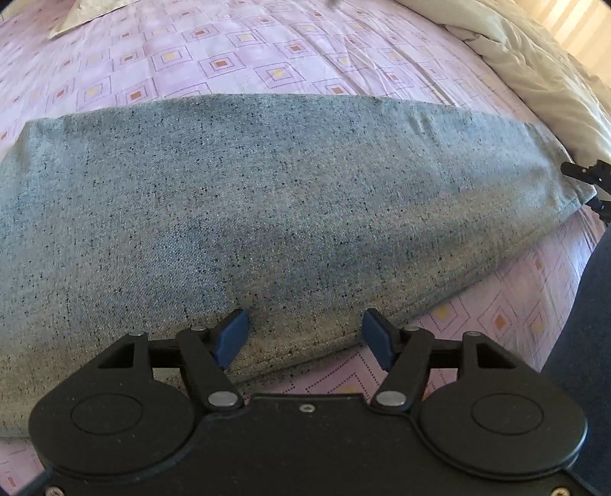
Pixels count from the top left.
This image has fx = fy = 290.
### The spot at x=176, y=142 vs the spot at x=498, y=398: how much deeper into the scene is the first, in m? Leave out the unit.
0.121

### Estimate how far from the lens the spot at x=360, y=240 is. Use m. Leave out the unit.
0.172

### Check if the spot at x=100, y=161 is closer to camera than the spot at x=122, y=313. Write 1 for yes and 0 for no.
0

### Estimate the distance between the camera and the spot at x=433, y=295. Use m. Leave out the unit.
0.170

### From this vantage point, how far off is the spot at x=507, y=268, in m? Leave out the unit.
0.194

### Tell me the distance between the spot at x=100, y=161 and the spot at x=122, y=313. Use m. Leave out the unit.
0.112

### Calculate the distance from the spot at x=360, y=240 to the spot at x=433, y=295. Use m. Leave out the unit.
0.059

